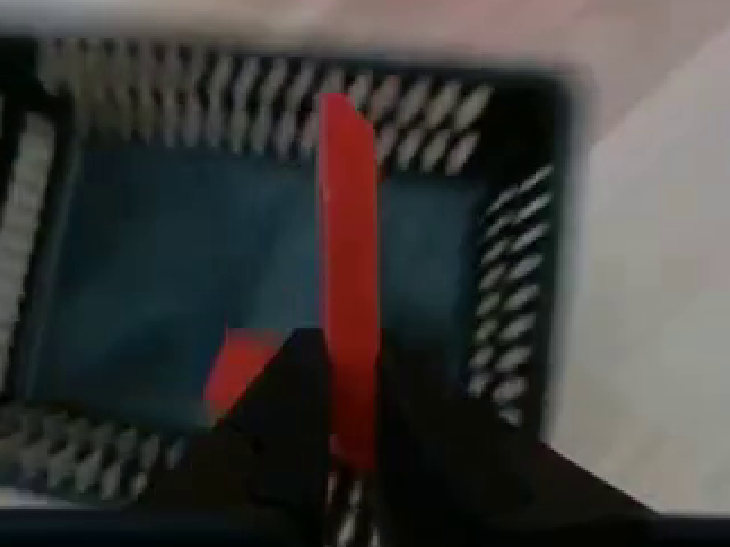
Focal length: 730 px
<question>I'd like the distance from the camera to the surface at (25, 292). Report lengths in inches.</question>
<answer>8.4 inches</answer>
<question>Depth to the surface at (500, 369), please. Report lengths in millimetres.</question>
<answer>186 millimetres</answer>
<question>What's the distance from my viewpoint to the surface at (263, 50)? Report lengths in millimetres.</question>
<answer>169 millimetres</answer>
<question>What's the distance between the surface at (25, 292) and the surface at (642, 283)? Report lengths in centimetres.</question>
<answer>18.0 centimetres</answer>
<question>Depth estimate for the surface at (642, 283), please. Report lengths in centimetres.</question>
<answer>21.4 centimetres</answer>
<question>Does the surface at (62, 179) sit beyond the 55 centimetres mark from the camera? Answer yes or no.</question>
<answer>no</answer>
